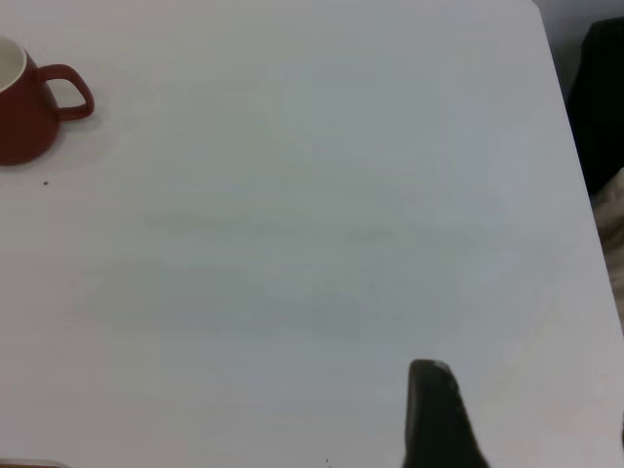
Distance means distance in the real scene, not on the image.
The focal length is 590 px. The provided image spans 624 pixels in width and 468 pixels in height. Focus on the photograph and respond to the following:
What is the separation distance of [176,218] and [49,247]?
108mm

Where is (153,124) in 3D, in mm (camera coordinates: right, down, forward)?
(-147, -110, 572)

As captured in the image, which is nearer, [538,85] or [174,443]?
[174,443]

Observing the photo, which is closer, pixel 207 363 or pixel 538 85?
pixel 207 363

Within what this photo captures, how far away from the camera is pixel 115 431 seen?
1.446 ft

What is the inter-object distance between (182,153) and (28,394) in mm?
243

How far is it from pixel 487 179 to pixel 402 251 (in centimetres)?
11.7

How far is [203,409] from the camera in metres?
0.451

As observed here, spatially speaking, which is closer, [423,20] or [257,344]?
[257,344]

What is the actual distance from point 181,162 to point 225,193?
0.054 metres

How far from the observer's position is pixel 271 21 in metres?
0.646

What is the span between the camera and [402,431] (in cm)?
45.3

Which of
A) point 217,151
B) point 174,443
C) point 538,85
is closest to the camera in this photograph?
point 174,443

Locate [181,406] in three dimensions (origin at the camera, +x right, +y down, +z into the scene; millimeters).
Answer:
(-94, 127, 451)

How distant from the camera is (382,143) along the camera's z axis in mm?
577

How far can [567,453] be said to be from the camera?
449 mm

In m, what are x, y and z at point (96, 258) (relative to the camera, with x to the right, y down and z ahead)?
(-0.178, 0.017, 0.504)

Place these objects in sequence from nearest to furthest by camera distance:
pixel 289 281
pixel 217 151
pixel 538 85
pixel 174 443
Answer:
1. pixel 174 443
2. pixel 289 281
3. pixel 217 151
4. pixel 538 85

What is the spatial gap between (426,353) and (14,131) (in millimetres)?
388

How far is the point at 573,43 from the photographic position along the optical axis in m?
0.927

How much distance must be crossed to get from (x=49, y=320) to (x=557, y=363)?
41.0 centimetres

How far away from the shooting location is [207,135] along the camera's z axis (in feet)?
1.868

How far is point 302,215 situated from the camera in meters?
0.534
